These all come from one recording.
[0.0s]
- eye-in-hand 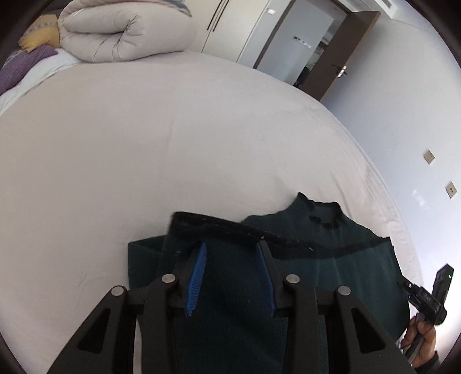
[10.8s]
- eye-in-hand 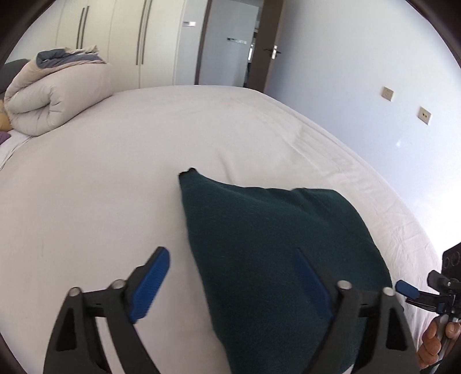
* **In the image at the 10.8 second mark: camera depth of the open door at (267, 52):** 144.7 cm
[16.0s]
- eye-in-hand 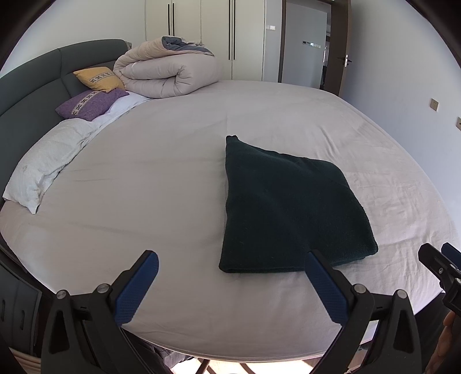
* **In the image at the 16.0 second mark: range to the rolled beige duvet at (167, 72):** 84.8 cm
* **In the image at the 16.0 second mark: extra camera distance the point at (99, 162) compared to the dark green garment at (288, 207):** 19.7 cm
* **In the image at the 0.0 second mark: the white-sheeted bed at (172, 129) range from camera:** 26.6 cm
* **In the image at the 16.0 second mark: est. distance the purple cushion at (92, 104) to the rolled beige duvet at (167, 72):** 50.5 cm
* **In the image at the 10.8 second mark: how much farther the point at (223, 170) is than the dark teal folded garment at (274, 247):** 15.4 cm
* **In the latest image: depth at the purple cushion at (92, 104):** 68.8 cm
